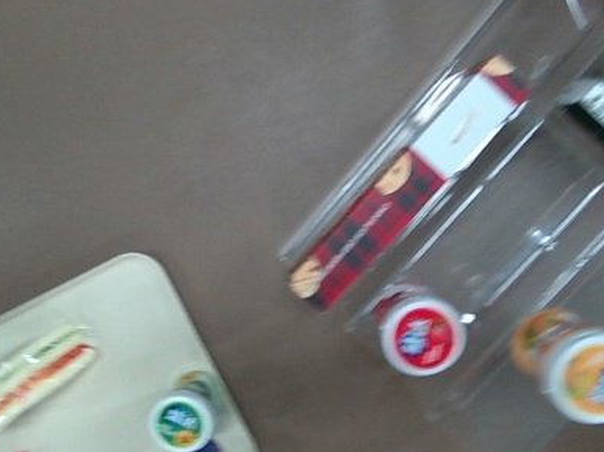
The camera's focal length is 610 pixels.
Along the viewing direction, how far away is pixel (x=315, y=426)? 0.605 meters.
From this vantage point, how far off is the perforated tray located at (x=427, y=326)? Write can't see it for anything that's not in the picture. can't see it
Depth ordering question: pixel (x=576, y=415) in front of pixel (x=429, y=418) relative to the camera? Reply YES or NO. YES.
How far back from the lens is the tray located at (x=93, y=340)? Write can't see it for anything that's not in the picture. 0.604 meters.
